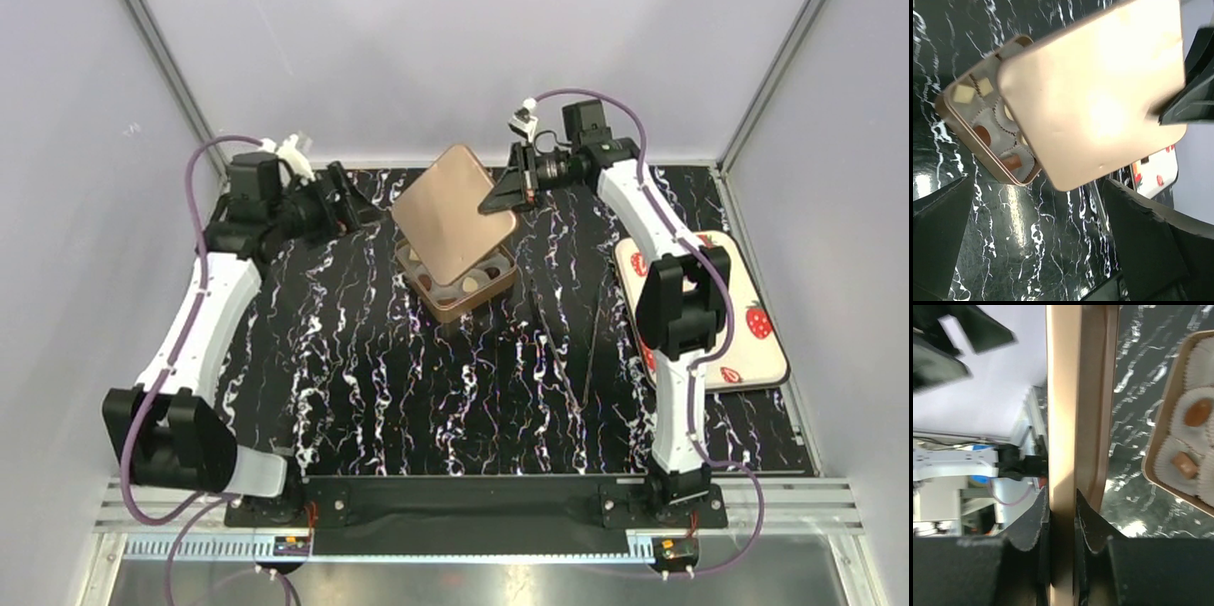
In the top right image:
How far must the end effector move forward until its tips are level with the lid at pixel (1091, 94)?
0.126 m.
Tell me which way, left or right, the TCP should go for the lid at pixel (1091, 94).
Right.
